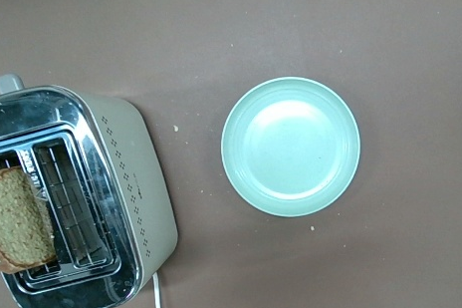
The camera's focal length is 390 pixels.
* **true width of the blue plate located at (x=290, y=143) (cm):** 19.6
* **camera-to-bread slice located at (x=9, y=222) distance (cm):** 38.4
* **the toaster depth estimate (cm):** 39.4
